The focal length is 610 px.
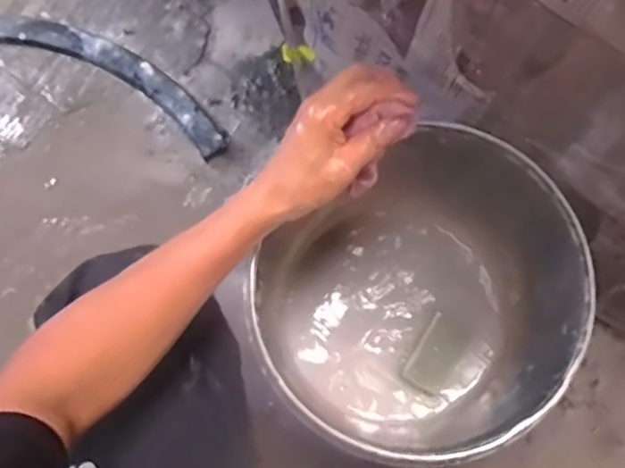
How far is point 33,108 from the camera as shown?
0.967 m

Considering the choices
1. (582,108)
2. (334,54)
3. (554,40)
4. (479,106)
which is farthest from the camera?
(334,54)

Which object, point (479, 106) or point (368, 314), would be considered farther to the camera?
point (368, 314)

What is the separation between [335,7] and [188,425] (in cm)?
43.1

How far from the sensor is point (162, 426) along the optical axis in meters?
0.596

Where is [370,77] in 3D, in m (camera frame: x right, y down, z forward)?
(0.048, -0.128, 0.500)

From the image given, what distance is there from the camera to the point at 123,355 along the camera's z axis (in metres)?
0.473

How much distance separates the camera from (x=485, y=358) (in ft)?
2.404

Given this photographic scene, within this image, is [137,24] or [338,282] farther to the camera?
[137,24]

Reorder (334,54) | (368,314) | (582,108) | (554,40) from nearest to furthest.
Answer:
(554,40), (582,108), (334,54), (368,314)

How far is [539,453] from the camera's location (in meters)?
0.860

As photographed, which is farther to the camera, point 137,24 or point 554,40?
point 137,24

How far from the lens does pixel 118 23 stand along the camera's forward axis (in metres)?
1.003

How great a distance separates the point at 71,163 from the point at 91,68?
0.159 meters

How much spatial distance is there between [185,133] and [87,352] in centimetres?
55.8

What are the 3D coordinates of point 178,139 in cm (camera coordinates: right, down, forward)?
(-20.9, -14.7, 95.5)

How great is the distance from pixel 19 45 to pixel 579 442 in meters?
1.036

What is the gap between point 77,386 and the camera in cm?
45.3

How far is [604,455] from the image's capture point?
84.6 centimetres

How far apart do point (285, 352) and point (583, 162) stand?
40.6 centimetres

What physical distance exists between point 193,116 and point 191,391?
18.35 inches

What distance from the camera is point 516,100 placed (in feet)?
1.722

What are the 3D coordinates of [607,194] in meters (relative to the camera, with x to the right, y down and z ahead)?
(0.269, -0.036, 0.560)
